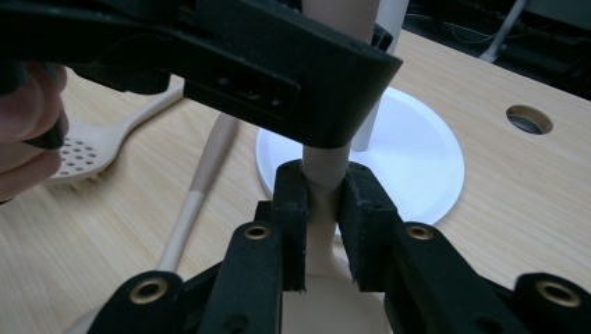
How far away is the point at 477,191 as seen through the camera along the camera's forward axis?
292mm

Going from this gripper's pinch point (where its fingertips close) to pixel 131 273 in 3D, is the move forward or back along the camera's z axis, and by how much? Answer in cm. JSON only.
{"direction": "forward", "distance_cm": 12.7}

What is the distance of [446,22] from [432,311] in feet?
6.783

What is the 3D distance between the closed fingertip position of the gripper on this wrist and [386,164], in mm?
201

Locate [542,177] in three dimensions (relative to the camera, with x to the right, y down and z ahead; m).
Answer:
(0.251, 0.011, 0.304)

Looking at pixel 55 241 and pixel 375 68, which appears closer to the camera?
pixel 375 68

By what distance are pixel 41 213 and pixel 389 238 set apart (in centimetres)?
32.0

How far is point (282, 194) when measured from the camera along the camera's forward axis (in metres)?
0.082

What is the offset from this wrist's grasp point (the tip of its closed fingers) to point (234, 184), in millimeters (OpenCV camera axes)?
(-67, 11, 180)

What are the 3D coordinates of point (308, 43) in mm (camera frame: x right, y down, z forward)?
(3, -24, 59)

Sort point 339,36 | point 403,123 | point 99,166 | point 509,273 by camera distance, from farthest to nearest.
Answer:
point 403,123 > point 99,166 > point 509,273 > point 339,36

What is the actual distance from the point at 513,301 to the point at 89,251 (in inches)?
11.39

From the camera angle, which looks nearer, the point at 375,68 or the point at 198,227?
the point at 375,68

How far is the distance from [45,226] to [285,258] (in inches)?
11.31

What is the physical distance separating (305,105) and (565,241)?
1.030 feet

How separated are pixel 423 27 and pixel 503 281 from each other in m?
1.801

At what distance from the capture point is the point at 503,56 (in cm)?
155.4

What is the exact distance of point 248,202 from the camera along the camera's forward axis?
28.0cm

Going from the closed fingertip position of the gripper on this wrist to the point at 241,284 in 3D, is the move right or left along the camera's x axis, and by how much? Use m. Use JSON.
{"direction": "left", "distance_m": 0.019}

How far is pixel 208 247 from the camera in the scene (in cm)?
25.3

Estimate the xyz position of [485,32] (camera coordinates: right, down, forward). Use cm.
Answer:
(106.3, -74.9, 167.6)

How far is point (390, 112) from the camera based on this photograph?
0.341 metres

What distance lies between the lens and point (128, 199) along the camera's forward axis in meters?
0.280

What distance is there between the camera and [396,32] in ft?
0.704

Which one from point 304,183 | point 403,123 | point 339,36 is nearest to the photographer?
point 339,36

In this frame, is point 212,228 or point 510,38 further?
point 510,38

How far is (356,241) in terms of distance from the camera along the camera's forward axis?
0.079 m
